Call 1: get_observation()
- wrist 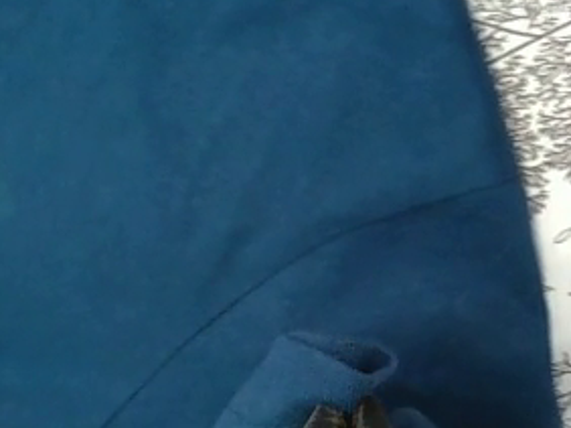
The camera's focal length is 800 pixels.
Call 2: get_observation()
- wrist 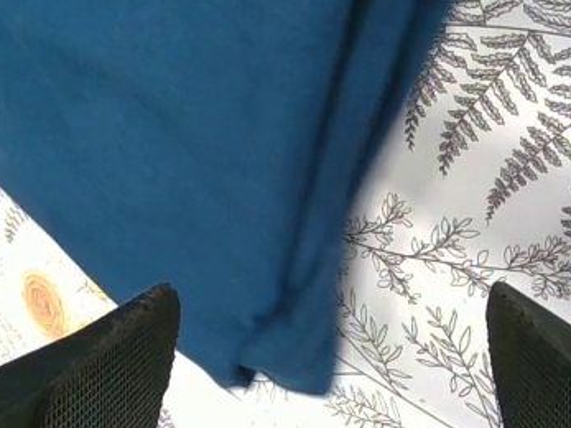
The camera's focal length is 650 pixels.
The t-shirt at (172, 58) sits 0.192 m from the camera.
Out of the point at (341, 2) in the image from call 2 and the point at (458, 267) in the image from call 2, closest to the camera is the point at (341, 2) in the image from call 2.
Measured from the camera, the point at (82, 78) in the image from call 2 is 0.225 m away.
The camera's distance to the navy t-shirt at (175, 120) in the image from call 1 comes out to 0.242 m.
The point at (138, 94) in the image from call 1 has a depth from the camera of 0.247 m.
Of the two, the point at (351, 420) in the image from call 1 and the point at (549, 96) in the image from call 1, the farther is the point at (549, 96) in the image from call 1.
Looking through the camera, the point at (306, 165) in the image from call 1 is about 0.224 m away.
